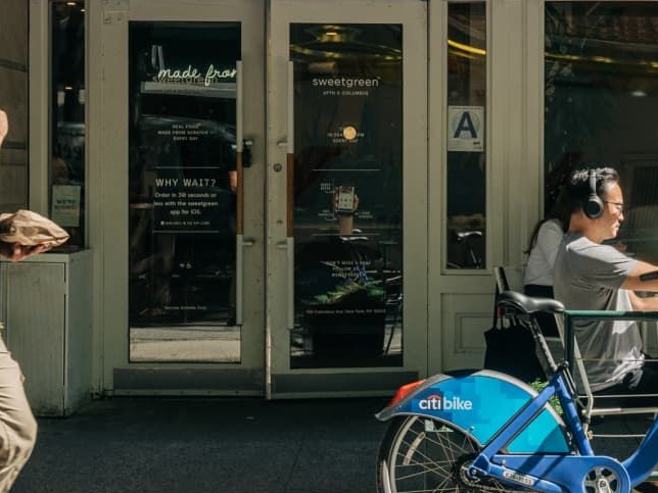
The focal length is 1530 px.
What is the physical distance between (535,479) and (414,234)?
4.16 meters

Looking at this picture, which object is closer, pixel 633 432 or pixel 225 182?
pixel 633 432

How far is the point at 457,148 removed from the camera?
10061mm

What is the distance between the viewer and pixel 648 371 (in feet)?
22.9

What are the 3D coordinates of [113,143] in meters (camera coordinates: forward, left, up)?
(10.04, 1.41, 0.68)

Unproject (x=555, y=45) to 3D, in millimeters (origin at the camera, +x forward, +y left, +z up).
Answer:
(10027, -1491, 1327)

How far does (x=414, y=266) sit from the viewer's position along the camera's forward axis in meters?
10.1

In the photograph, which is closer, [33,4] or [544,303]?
[544,303]

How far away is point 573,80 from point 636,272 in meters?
3.56

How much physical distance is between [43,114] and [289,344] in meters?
2.20

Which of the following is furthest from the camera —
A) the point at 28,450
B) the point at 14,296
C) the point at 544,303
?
the point at 14,296

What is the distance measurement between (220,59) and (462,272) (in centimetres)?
212

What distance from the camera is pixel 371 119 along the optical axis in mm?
10042

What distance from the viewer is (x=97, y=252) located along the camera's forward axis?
396 inches

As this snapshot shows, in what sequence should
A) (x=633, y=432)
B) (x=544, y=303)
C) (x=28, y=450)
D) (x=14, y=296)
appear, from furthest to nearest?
(x=14, y=296) → (x=633, y=432) → (x=544, y=303) → (x=28, y=450)

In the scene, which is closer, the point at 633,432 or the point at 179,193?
the point at 633,432

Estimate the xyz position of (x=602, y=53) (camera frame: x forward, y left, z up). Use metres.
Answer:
(10.01, -1.80, 1.27)

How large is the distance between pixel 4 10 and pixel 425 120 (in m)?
2.78

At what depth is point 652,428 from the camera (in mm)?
6189

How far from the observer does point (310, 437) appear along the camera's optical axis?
880 centimetres

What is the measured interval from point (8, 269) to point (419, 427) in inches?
155

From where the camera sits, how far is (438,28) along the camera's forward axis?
32.7 ft

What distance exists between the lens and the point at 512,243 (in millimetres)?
10076
